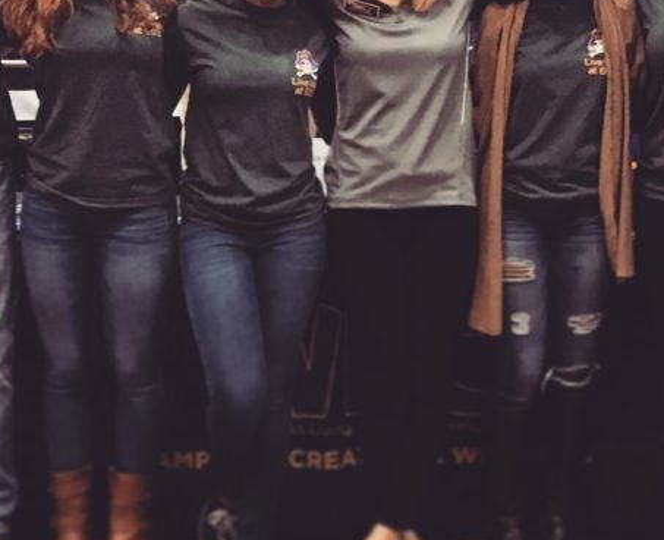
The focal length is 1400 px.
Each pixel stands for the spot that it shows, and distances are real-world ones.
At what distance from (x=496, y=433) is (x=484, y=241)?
436 mm

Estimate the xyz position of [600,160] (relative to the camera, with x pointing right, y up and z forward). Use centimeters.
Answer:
(55, 22, 285)

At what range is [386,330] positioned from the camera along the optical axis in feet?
9.52

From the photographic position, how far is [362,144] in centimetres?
283

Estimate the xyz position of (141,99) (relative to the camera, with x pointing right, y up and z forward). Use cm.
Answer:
(-38, 34, 280)

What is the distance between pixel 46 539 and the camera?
10.7 feet

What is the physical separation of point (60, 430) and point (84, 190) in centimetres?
53

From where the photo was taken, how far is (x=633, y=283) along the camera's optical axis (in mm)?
3099

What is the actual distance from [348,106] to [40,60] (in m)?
0.62

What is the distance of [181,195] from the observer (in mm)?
2911

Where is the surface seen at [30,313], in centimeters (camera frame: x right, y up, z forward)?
(-66, -9, 310)

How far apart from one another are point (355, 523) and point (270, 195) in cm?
86

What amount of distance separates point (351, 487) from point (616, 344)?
0.69 metres

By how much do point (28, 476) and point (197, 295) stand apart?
2.21 feet

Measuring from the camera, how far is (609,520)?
3227 millimetres

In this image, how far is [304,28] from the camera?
2.84 metres

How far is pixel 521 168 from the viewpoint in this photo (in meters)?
2.86

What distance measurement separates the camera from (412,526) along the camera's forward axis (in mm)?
3085
